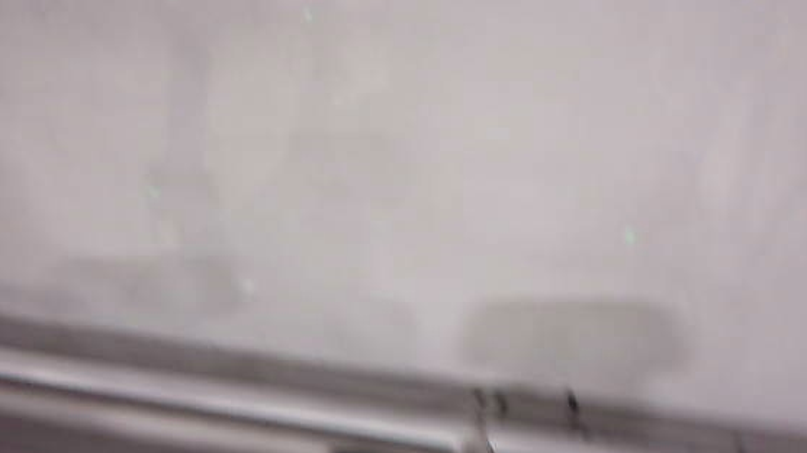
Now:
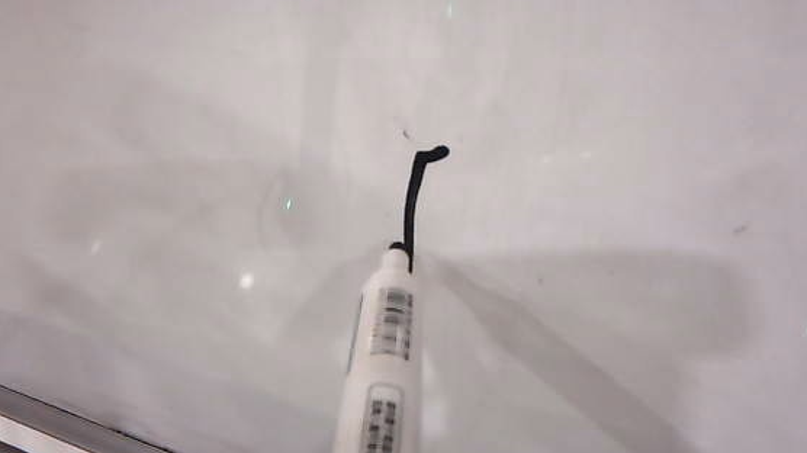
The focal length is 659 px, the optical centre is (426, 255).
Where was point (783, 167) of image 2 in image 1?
out of view
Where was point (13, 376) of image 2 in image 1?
out of view
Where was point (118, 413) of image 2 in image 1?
out of view
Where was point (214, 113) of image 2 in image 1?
out of view
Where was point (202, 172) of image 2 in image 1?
out of view
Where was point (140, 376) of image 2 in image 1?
out of view
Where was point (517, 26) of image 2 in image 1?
out of view
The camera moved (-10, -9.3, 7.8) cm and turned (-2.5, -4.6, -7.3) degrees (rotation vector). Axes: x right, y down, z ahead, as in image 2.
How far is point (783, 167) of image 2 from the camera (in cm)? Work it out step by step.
Match in image 1: out of view, so can't triangulate
Depth ≈ 13.8 cm
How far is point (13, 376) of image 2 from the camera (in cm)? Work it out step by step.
Match in image 1: out of view, so can't triangulate
Depth ≈ 29.1 cm
